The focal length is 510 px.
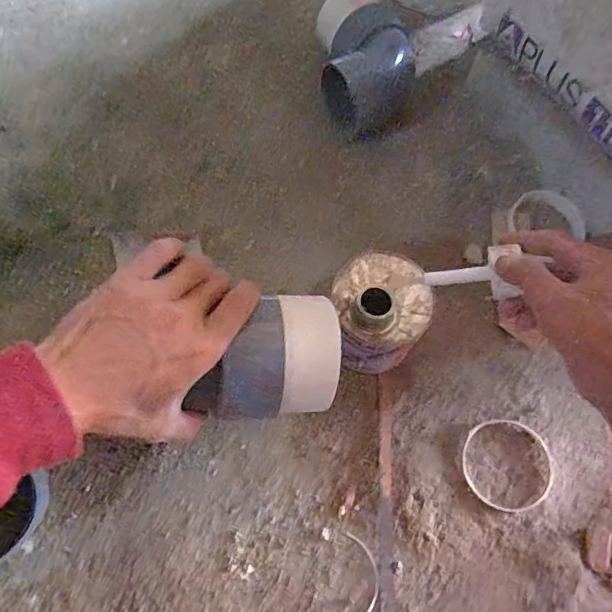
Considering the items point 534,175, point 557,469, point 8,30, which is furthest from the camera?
point 8,30

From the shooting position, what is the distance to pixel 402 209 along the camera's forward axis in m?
0.660

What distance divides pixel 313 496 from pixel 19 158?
1.866 feet

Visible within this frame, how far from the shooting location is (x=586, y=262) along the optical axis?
36.4 centimetres

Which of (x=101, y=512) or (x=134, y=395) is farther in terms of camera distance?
(x=101, y=512)

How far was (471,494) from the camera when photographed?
1.704 ft

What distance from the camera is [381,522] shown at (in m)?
0.502

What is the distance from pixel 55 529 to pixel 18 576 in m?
0.048

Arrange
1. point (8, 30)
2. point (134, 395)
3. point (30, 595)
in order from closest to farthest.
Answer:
point (134, 395)
point (30, 595)
point (8, 30)

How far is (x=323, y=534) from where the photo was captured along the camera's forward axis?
49.7 cm

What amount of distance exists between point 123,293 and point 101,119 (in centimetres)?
49.8

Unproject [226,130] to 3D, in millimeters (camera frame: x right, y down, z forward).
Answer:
(-107, -235, 688)

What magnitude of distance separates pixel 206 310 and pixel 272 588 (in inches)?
12.30

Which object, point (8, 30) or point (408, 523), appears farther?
point (8, 30)

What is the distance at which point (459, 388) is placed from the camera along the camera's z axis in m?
0.557

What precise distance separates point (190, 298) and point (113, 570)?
32.7cm

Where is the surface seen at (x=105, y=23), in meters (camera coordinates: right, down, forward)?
(-0.304, -0.430, 0.780)

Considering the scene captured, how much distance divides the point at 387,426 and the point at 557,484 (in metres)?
0.179

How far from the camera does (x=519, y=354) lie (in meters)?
0.573

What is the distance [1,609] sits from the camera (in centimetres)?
46.8

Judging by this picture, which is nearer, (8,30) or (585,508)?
(585,508)

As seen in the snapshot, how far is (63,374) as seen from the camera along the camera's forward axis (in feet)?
0.894

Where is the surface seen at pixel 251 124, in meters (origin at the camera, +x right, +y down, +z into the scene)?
(-0.074, -0.246, 0.696)
